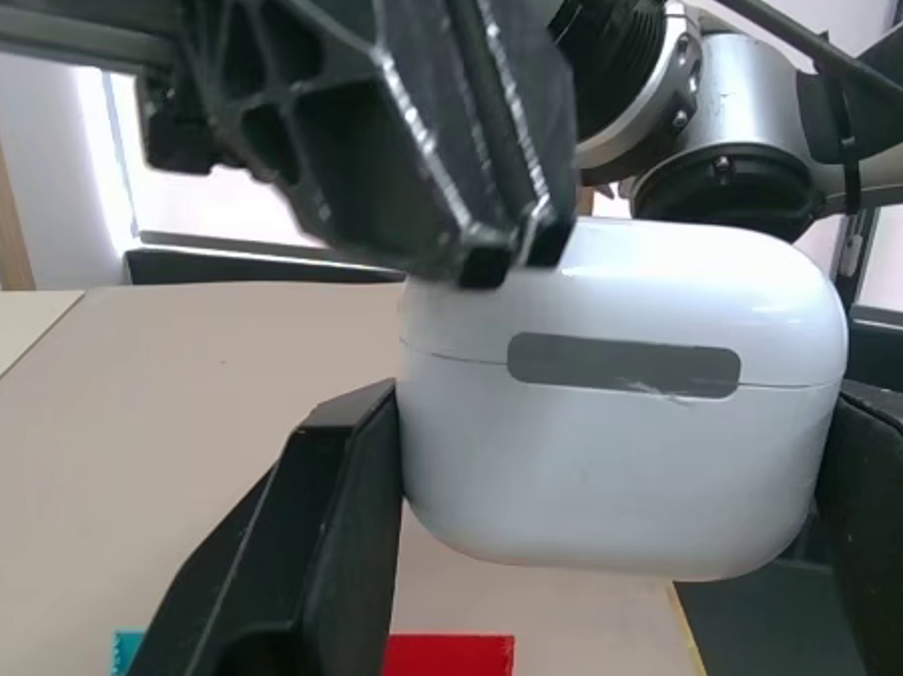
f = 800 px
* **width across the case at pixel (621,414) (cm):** 4.8
